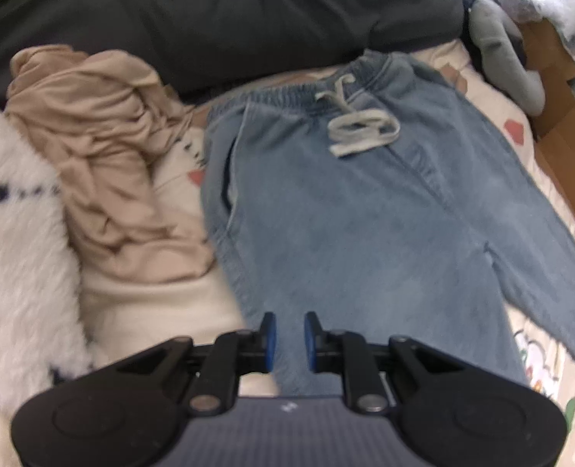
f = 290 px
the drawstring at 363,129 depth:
30.0 cm
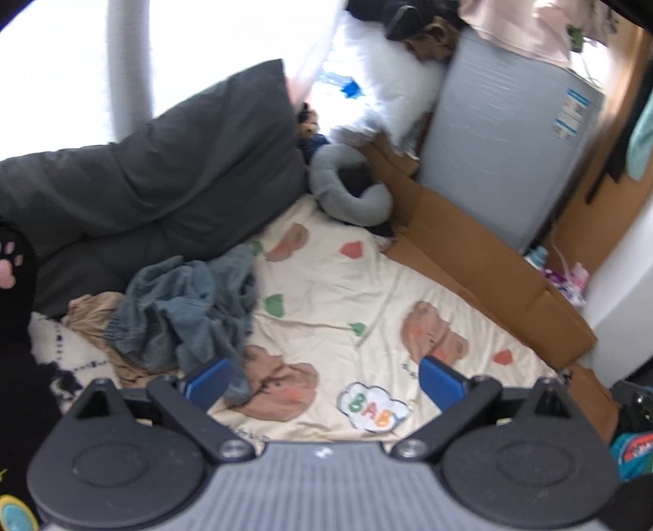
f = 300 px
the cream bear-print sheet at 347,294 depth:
81.4 cm
